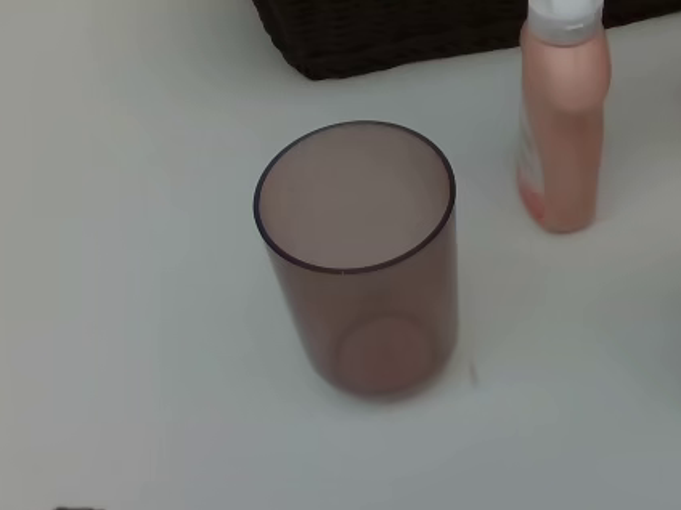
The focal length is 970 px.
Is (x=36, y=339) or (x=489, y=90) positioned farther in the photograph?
(x=489, y=90)

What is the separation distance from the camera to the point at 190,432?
40.8 cm

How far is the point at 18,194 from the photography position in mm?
495

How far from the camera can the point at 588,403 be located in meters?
0.400

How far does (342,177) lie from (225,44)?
0.683 ft

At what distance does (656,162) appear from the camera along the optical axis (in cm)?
47.5

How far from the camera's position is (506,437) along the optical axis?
394 mm

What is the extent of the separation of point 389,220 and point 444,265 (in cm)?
4.8

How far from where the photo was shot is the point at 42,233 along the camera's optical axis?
0.479 meters

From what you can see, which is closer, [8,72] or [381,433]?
[381,433]

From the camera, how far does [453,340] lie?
408 mm

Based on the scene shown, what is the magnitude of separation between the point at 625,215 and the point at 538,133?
0.258 ft

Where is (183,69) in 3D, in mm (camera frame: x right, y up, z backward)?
(-85, 101, -542)

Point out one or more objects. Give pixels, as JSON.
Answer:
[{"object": "cup", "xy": [360, 254]}]

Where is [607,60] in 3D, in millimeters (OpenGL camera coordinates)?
(105, 77, -385)

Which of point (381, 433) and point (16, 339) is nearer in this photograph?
point (381, 433)

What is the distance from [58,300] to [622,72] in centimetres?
30.6

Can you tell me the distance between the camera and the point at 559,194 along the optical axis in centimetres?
43.1
